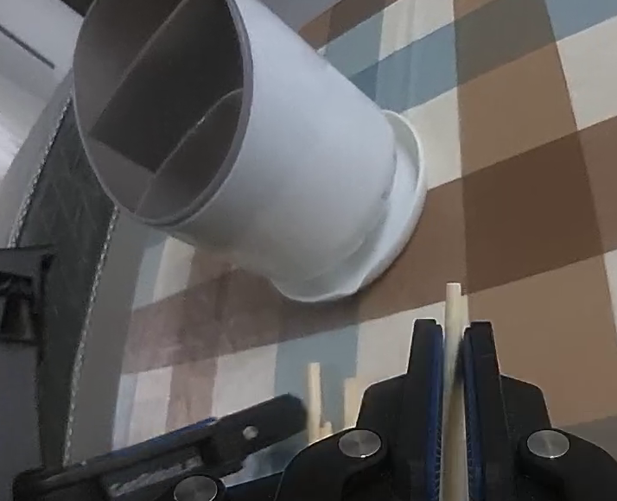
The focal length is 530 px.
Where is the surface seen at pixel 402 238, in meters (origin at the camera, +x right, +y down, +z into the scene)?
(0.045, -0.005, 0.252)

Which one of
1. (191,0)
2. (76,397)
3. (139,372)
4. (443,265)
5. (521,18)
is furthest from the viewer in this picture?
(76,397)

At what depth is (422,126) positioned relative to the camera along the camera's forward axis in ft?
0.95

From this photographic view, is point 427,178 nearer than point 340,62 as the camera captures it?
Yes

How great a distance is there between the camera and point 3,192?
132.8 cm

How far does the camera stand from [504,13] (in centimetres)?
27.9

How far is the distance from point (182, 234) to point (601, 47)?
21.6 cm

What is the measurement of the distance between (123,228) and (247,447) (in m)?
0.84

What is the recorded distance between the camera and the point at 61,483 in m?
0.15

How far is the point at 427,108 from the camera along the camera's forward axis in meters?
0.29

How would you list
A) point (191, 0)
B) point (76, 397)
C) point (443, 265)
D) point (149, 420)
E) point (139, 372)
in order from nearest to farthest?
point (191, 0) → point (443, 265) → point (149, 420) → point (139, 372) → point (76, 397)

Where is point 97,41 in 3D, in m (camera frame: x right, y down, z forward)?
(-0.118, -0.104, 0.252)

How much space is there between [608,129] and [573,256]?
6.1cm

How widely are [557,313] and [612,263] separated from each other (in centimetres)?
2.9

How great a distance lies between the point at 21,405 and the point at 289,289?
6.06 inches

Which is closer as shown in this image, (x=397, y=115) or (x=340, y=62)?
(x=397, y=115)

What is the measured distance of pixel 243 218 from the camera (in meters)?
0.22

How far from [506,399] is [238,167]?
14.4 centimetres

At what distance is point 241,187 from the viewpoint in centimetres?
20.8

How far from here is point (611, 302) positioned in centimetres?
17.2

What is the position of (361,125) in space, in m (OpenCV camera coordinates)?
(0.023, -0.056, 0.236)

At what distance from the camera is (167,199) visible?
0.758ft

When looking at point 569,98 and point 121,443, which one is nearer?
point 569,98
